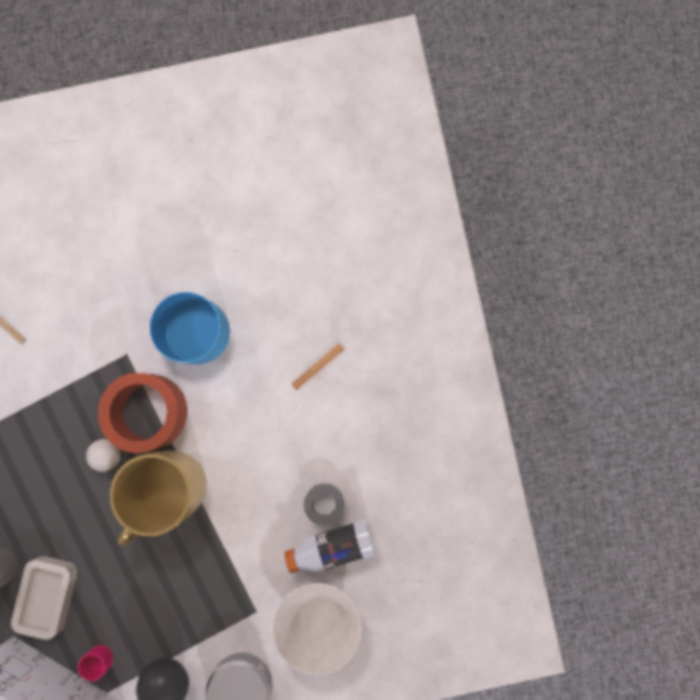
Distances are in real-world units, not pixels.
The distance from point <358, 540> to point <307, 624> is 0.146 meters.
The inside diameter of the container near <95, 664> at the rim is 0.031 meters.
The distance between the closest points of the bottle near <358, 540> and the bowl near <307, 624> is 0.016 meters.
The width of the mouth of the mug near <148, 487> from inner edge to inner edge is 0.092 meters.
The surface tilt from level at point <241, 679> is 0°.
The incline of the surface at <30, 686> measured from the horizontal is 90°.
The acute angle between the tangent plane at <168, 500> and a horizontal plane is 0°.
